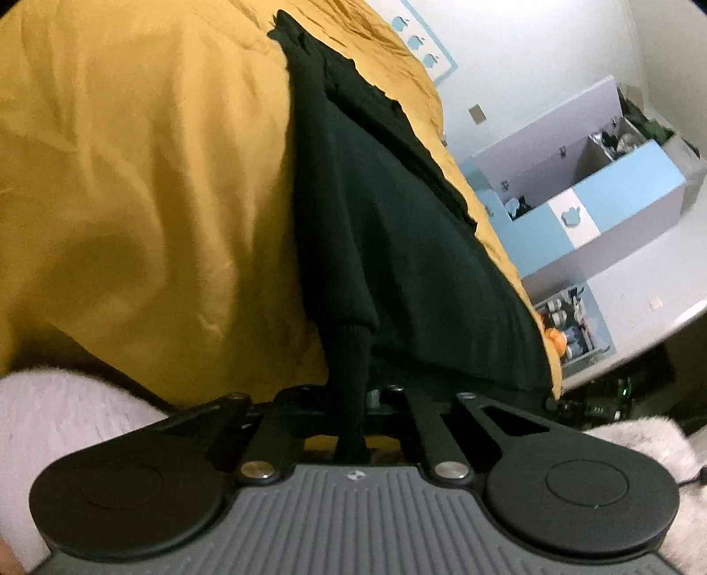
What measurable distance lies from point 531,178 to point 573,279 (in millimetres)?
807

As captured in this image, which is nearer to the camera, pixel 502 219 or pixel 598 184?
pixel 598 184

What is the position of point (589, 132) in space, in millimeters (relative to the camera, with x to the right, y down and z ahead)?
(1670, -1173, 1695)

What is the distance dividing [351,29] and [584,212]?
1685 millimetres

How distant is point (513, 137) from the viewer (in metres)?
1.83

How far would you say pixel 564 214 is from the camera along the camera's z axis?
1722 mm

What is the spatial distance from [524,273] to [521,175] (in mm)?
797

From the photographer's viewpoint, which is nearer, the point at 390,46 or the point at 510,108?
the point at 390,46

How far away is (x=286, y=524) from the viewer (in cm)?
4.8

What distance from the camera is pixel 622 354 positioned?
1.68 meters

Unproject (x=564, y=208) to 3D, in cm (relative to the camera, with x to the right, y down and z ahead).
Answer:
(131.8, -55.4, 172.1)

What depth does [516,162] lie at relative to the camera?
1995 mm

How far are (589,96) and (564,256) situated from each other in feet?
3.81

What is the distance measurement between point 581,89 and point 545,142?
2.539 ft

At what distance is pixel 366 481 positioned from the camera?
2.35 inches

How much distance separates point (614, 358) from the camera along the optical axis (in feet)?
5.60

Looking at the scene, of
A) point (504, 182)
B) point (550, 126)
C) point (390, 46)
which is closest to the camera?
point (390, 46)

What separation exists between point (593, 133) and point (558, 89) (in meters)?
0.46

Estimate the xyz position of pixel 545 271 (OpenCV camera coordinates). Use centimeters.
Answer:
(118.1, -15.4, 181.1)

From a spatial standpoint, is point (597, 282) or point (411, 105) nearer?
point (411, 105)

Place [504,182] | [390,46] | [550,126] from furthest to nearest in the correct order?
[504,182]
[550,126]
[390,46]

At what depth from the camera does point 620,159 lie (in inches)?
57.74

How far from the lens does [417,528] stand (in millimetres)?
48
